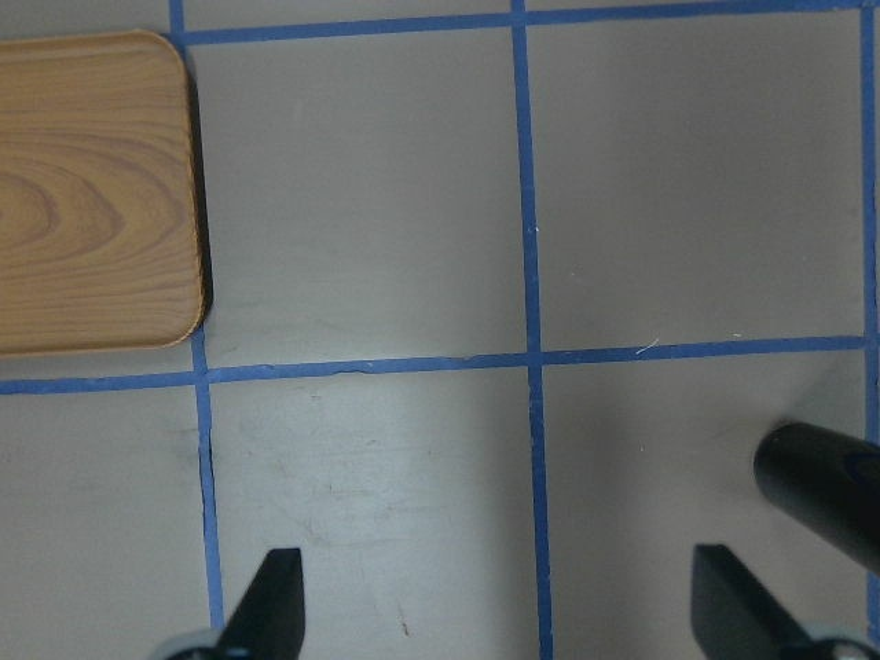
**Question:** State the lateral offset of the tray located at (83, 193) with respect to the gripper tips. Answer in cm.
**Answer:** Left 26.9 cm

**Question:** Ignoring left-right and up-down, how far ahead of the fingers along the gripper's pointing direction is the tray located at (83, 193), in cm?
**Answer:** 30.6 cm

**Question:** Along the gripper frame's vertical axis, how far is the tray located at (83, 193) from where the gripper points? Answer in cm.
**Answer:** Up 12.5 cm

